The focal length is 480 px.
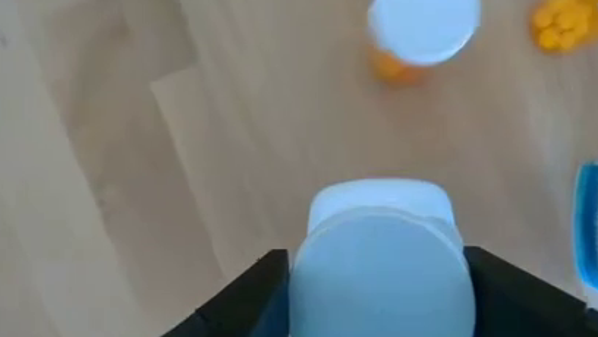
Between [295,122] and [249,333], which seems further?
[295,122]

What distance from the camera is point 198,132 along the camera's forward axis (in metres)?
0.227

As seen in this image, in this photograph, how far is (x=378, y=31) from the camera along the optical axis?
0.119 m

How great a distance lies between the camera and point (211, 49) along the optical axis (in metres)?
0.179

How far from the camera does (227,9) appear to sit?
17.9 cm

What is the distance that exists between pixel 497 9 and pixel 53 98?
0.200m

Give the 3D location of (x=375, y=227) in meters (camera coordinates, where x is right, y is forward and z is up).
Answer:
(0.014, 0.083, -0.011)

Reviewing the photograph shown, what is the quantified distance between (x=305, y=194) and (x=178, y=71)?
0.095 meters

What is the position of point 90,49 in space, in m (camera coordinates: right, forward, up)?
(-0.098, 0.232, 0.056)

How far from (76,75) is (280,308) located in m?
0.190

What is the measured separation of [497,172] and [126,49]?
17.4cm

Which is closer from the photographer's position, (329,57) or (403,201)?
(403,201)

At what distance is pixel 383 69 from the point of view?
0.561 feet

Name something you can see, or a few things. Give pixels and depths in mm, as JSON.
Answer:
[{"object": "white bottle", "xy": [381, 301], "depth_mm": 82}]

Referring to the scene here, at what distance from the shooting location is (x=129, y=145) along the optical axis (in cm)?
23.1

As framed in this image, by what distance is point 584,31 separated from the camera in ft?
0.513

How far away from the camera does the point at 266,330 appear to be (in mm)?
77

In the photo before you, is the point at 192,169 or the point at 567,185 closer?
the point at 567,185
